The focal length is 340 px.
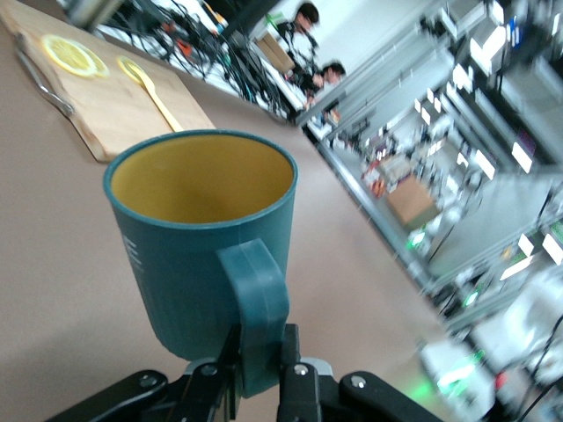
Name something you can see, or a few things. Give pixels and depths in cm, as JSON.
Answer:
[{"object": "handle", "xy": [258, 303], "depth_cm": 12.3}, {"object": "cup", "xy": [193, 237], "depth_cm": 12.4}]

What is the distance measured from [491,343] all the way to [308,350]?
32.36 inches

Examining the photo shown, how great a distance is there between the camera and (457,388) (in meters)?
0.86

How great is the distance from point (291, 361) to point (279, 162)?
95 millimetres

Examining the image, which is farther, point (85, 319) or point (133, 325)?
point (133, 325)

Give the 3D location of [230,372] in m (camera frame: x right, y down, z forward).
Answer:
(-0.019, 0.058, 0.124)

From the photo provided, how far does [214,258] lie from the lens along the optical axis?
0.13 meters

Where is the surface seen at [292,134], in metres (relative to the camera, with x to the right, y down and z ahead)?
(0.033, -0.319, 1.362)

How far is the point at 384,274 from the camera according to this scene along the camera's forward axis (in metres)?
1.09

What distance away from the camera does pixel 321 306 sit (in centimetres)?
57.6

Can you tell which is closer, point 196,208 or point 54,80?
point 196,208

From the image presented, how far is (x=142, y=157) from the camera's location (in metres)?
0.16

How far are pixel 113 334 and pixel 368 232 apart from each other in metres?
1.14

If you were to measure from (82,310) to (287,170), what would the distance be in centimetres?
19.6

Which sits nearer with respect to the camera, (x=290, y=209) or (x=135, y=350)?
(x=290, y=209)

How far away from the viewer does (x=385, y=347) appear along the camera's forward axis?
68.8 centimetres

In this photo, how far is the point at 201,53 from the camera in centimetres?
97.5

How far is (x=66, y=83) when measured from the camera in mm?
388
